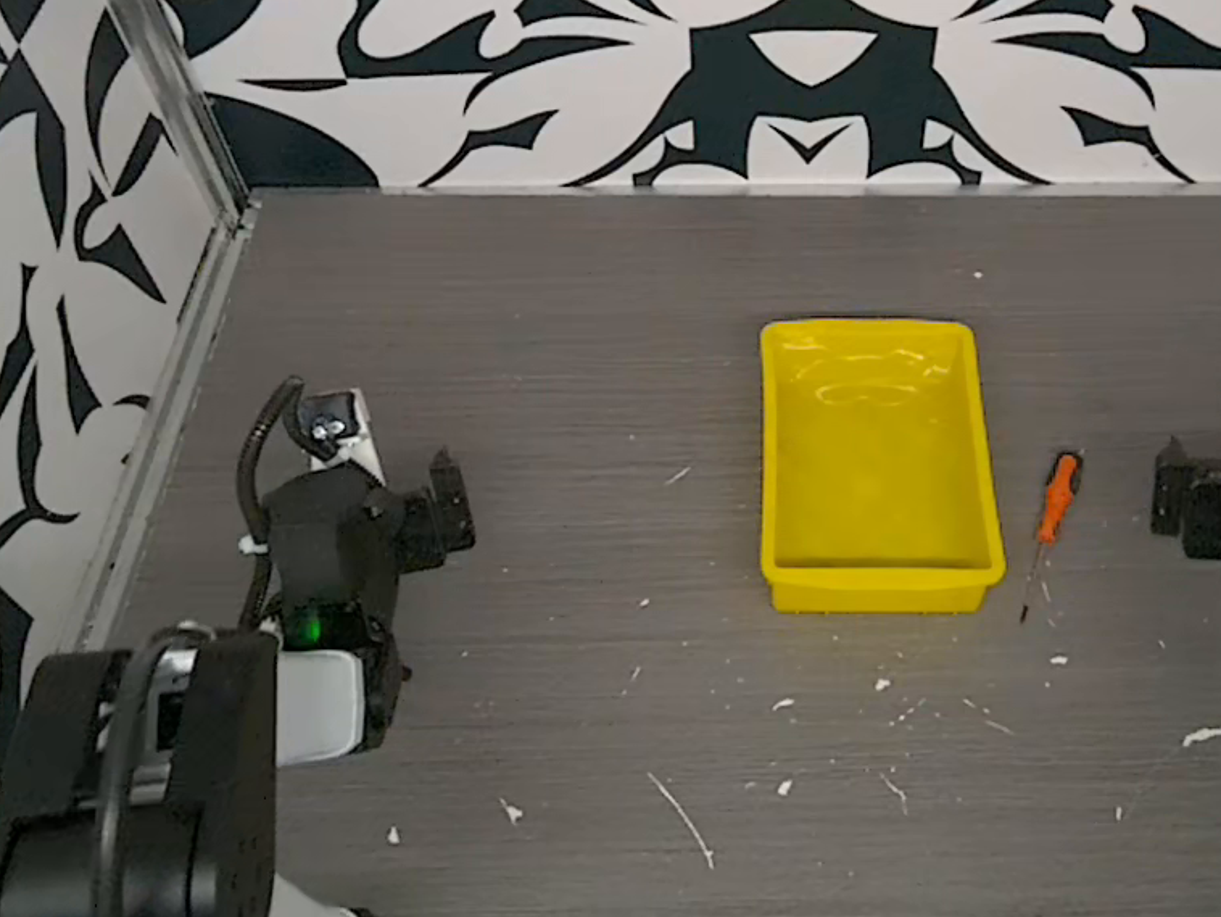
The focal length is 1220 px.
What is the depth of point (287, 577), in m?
0.723
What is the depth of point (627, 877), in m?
0.832
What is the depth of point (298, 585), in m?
0.726
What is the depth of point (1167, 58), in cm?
115.4
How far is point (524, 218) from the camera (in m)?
1.257
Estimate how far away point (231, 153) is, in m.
1.240
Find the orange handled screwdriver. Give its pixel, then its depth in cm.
(1062, 481), 100.1 cm
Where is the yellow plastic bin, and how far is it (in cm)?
(875, 460), 104.5 cm
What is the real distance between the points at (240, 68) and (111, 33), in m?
0.113
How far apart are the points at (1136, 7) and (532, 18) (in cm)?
56.0
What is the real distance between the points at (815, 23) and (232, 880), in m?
0.864
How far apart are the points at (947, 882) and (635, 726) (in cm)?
24.4
